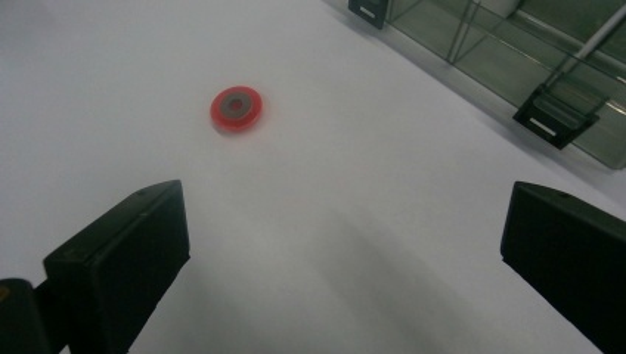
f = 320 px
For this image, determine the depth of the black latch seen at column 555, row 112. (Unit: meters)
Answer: 0.141 meters.
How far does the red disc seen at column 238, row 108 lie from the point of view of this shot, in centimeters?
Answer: 17.7 centimeters.
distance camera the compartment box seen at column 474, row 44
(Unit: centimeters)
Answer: 16.0 centimeters.
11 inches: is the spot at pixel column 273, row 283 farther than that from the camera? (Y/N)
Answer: N.
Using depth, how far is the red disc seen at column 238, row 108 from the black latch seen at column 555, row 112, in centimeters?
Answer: 15.3 centimeters.
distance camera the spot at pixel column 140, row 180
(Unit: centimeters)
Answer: 17.1 centimeters.
